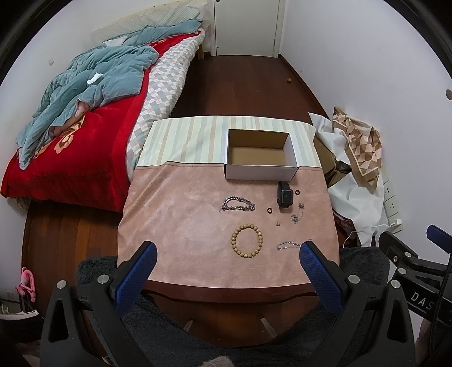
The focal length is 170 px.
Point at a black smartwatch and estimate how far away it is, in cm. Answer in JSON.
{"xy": [285, 195], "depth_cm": 38.7}
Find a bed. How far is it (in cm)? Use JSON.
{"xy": [85, 141], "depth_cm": 46.5}
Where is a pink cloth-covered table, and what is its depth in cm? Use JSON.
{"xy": [181, 220], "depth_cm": 40.8}
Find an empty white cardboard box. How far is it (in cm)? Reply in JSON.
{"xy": [261, 172], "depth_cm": 41.8}
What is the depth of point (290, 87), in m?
1.446
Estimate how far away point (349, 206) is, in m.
0.711
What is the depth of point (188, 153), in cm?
49.0
